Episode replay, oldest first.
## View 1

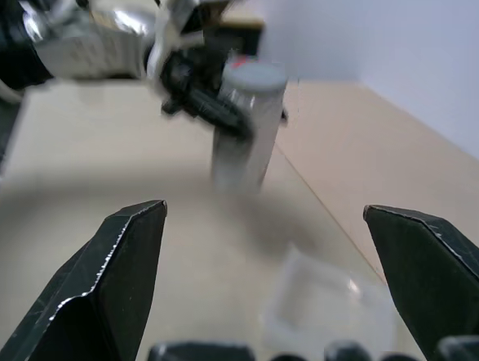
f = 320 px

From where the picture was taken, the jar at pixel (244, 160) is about 0.276 m away.
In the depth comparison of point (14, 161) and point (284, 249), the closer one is point (284, 249).
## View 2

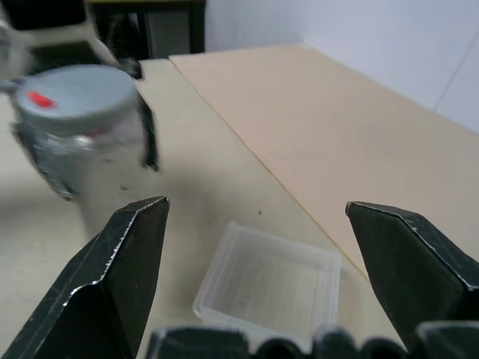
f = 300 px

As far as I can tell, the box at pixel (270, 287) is 0.263 m from the camera.
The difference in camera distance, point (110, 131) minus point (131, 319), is 0.059 m.
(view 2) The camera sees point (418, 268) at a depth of 0.068 m.
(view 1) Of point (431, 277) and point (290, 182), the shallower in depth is point (431, 277).
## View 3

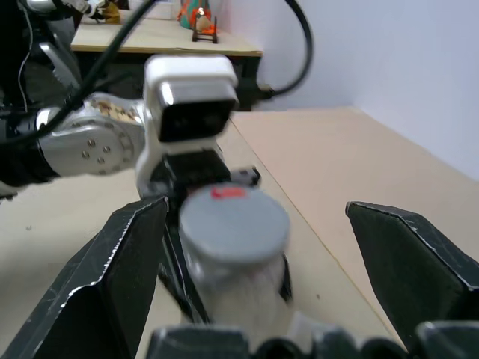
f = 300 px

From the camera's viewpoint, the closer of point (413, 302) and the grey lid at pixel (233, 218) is point (413, 302).
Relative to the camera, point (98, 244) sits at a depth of 0.066 m.
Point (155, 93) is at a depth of 0.150 m.
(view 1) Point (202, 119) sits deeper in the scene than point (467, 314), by 0.190 m.
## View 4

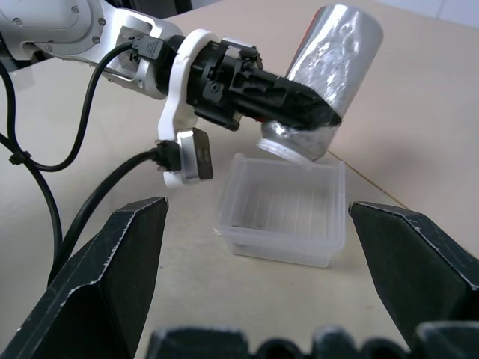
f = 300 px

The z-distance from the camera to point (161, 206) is 0.097 m.
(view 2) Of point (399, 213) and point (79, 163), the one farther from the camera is point (79, 163).
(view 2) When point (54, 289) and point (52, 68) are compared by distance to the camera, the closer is point (54, 289).
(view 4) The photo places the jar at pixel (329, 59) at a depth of 0.195 m.
